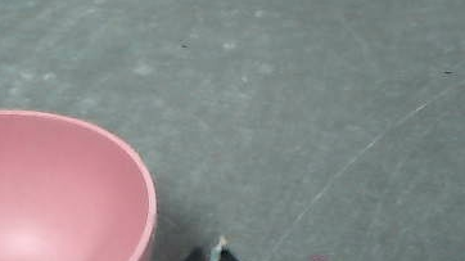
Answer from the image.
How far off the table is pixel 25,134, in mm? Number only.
62
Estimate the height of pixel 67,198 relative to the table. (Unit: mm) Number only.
35
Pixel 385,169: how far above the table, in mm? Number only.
0
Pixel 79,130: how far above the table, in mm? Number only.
70
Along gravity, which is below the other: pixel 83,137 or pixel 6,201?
pixel 6,201
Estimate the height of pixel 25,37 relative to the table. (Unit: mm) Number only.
0
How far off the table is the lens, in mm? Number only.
222
